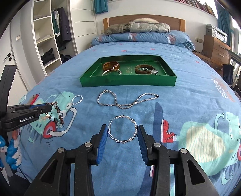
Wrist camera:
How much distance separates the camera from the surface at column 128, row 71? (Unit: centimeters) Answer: The surface at column 128, row 71 sits about 33.1 cm away.
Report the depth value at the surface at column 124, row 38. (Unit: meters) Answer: Roughly 1.093 m.
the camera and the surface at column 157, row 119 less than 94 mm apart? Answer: no
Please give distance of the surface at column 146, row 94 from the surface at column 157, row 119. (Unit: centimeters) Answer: Close to 7.7 cm.
